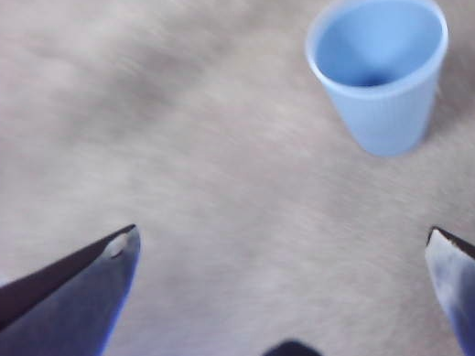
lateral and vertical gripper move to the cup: Right 7 cm and up 4 cm
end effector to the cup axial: 20 cm
